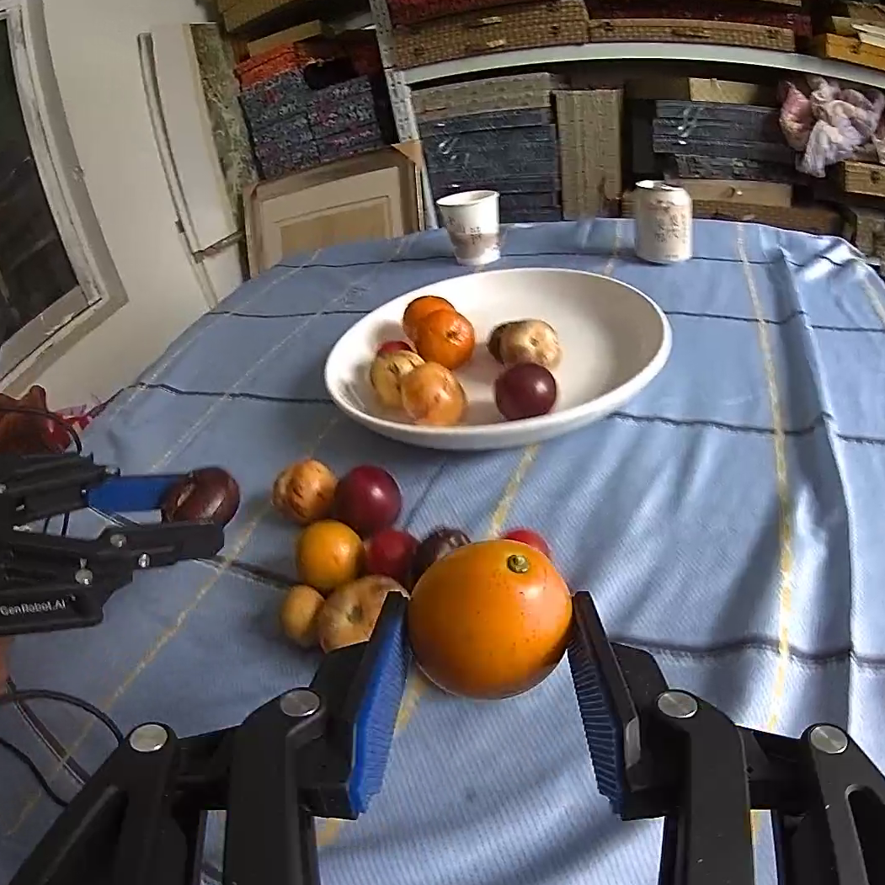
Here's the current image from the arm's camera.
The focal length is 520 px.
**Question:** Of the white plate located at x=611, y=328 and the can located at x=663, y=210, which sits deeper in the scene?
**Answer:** Probably the can.

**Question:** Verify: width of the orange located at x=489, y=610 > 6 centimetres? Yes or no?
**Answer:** No

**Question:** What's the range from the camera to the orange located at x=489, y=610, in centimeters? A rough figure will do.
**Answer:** That's 10 centimetres.

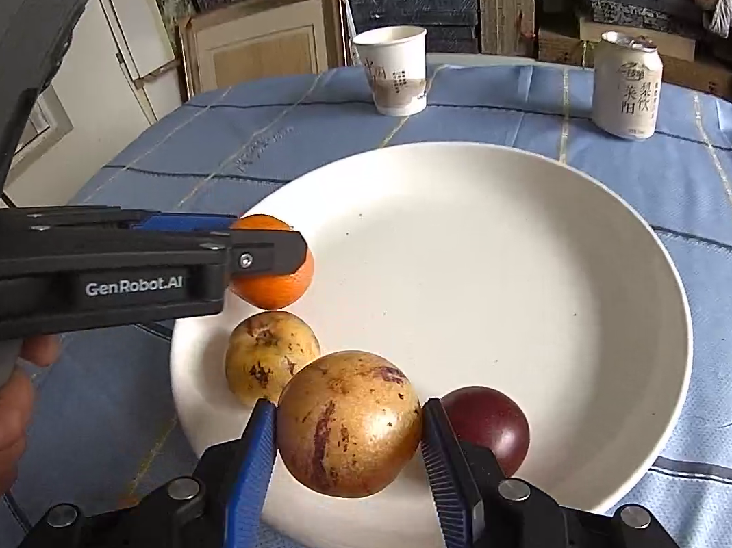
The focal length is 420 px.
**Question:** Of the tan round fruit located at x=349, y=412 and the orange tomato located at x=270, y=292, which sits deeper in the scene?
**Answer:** Probably the orange tomato.

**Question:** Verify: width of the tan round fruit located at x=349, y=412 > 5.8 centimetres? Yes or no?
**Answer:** No

